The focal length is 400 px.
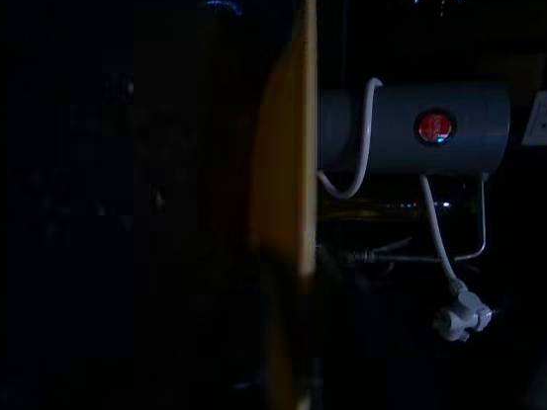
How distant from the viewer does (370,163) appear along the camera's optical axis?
1.585ft

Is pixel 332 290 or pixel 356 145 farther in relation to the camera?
pixel 356 145

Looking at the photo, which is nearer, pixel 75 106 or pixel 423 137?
pixel 75 106

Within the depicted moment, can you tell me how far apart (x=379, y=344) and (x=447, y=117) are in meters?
0.444

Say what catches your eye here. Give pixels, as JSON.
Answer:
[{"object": "plate", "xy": [290, 225]}]

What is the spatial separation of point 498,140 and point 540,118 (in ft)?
0.567

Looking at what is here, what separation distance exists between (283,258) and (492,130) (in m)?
0.434

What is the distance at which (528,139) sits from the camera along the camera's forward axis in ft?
1.866

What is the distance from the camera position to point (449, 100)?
46.3cm

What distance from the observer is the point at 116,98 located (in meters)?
0.082

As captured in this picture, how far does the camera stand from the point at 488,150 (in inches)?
17.76

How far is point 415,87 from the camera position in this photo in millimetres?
490

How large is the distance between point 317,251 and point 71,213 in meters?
0.052

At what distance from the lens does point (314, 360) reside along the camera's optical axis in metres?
0.079

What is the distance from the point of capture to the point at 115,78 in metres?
0.081

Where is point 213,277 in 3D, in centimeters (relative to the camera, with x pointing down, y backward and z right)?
(1.7, -9.6, -1.4)

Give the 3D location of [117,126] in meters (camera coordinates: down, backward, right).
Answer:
(-0.016, -0.083, -0.032)

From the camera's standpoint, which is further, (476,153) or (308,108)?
(476,153)
